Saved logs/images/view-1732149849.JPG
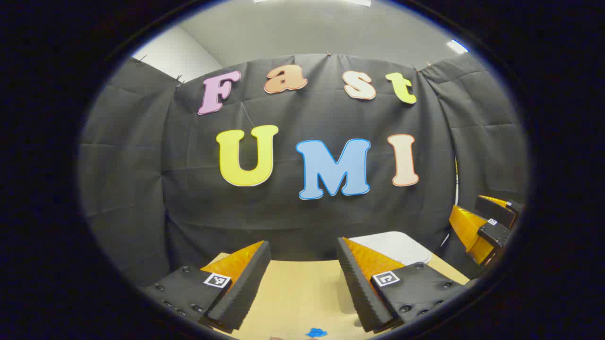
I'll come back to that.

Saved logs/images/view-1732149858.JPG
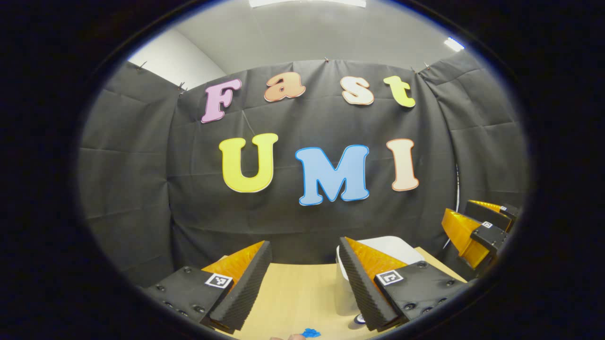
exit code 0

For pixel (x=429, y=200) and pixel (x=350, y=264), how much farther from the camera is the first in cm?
57
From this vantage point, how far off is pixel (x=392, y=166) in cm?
76
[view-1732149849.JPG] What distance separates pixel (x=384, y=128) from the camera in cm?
61
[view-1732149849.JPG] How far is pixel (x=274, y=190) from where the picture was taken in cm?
64
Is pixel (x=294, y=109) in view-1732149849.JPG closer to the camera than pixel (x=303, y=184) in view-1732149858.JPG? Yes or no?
Yes.
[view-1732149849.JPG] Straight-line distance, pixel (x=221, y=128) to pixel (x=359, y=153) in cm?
67
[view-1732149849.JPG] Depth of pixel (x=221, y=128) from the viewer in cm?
64
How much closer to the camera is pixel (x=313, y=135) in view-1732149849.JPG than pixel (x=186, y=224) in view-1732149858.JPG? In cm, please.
16
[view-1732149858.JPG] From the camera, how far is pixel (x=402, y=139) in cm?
75
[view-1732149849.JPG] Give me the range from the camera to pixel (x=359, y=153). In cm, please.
62
